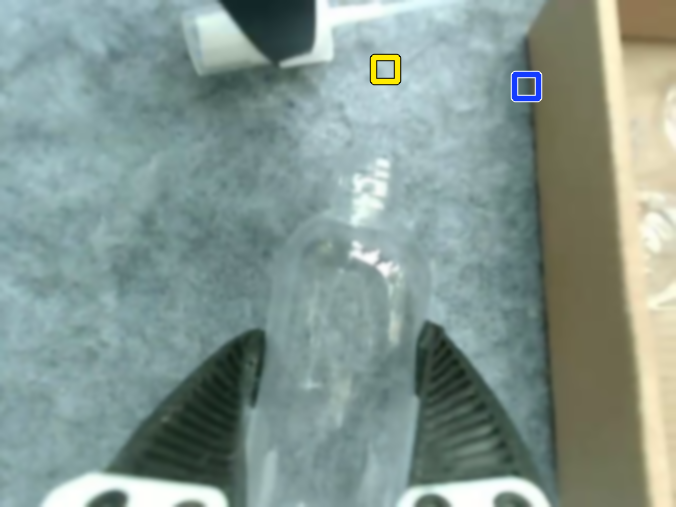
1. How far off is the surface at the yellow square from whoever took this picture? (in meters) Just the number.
0.156
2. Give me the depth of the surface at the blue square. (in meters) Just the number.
0.159
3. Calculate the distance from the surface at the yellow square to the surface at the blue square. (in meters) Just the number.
0.048
